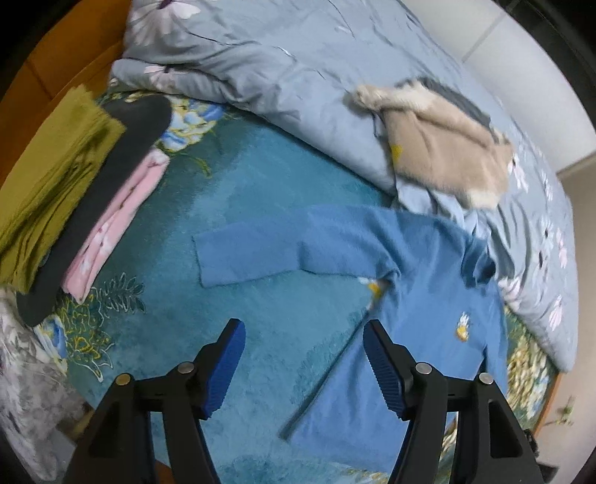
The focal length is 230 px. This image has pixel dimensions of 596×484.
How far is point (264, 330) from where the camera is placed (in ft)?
0.999

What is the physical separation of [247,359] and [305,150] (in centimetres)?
34.6

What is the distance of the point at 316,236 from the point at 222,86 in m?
0.333

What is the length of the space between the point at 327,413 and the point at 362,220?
0.301m

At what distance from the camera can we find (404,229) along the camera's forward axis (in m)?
0.342

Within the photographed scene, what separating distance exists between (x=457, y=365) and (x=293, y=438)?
0.329m

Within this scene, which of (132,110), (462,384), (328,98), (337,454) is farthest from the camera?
(328,98)

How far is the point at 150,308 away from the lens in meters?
0.280

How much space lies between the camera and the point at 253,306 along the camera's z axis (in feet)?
1.009

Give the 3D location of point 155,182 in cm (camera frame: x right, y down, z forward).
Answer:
(-23.2, -12.6, 29.7)

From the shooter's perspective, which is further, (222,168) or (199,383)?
(222,168)

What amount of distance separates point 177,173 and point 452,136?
0.512 metres

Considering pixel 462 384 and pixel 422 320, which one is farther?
pixel 422 320

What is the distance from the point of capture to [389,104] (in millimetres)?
298

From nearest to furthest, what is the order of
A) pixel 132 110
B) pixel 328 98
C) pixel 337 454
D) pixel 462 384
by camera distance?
1. pixel 462 384
2. pixel 132 110
3. pixel 337 454
4. pixel 328 98

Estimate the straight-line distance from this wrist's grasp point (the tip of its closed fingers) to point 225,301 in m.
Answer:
0.202

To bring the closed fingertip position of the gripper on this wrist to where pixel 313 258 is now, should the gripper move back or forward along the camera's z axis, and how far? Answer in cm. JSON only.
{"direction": "forward", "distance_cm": 20.0}

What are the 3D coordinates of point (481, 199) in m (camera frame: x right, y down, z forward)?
(0.328, -0.113, 0.310)

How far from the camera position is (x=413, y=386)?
67 mm

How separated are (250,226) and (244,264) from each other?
0.057 meters

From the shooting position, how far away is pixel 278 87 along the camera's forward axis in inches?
11.64

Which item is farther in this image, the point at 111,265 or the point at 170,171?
the point at 170,171

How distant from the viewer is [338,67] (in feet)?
1.275

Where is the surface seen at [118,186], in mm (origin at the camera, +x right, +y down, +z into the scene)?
(-271, -110, 245)

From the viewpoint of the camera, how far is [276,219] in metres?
0.334

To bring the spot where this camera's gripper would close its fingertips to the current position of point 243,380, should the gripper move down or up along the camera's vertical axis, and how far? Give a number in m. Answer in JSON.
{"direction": "down", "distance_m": 0.134}

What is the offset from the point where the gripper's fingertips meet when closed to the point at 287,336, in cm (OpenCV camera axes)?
(-1.9, 7.0, 17.7)
